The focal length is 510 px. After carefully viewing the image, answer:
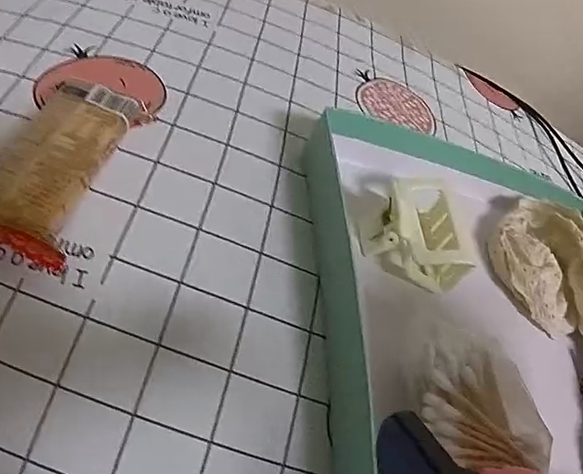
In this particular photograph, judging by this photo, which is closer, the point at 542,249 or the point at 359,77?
the point at 542,249

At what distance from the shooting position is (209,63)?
29.5cm

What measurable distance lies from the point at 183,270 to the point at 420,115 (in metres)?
0.23

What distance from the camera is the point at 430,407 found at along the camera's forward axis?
181 mm

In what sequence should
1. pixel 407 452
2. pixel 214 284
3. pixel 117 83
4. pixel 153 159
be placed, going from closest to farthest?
pixel 407 452 → pixel 214 284 → pixel 153 159 → pixel 117 83

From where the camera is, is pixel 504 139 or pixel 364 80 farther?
pixel 504 139

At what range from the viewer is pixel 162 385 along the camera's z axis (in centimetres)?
17.4

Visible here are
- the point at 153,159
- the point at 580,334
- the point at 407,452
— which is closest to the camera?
the point at 407,452

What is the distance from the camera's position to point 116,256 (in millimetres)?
196

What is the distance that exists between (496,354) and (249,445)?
108 mm

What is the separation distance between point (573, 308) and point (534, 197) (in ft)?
0.29

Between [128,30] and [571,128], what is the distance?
467 millimetres

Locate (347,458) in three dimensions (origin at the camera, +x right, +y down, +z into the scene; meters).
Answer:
(0.023, 0.079, 0.171)

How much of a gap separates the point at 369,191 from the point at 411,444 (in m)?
0.19

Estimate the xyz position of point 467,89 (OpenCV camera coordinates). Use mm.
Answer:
(160, -128, 417)

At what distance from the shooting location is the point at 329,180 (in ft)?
0.77

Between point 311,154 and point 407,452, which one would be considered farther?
point 311,154

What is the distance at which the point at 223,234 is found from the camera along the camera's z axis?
0.22m

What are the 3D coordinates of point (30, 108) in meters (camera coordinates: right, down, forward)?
(-0.127, -0.067, 0.224)

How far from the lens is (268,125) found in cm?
28.0

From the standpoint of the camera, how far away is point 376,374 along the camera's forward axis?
8.30 inches

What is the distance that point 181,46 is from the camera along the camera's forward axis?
0.30 m

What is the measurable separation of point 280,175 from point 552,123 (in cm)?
39.4
